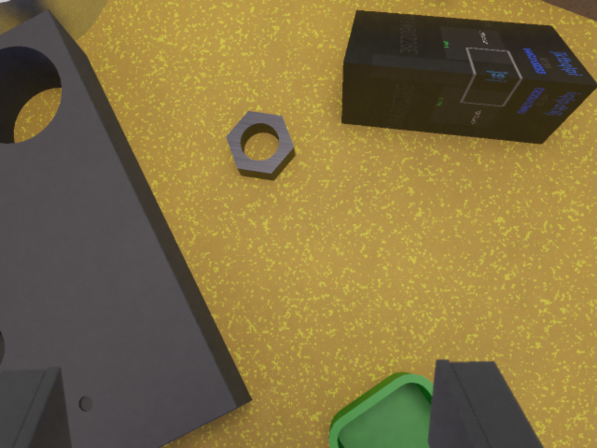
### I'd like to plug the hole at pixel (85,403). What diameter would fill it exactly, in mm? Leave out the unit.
7

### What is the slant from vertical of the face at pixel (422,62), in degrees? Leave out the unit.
38

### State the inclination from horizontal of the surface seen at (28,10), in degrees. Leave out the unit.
90

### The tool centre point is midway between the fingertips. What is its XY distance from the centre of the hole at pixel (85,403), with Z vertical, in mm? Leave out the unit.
99

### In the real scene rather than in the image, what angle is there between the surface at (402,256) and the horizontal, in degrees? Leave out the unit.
0

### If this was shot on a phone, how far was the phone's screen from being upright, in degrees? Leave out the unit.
79

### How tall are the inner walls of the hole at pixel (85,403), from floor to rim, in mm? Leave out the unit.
3

